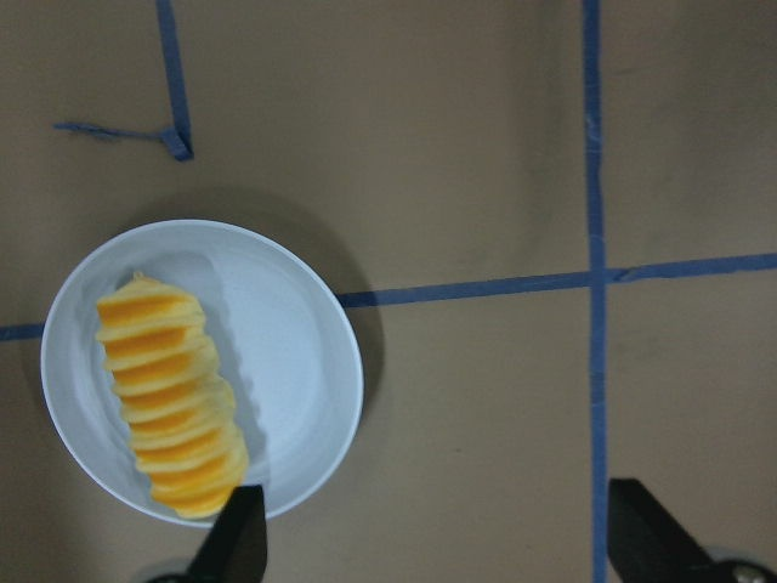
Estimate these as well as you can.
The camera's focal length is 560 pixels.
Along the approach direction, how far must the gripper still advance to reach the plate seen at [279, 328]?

approx. 20.8 cm

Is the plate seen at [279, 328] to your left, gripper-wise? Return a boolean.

true

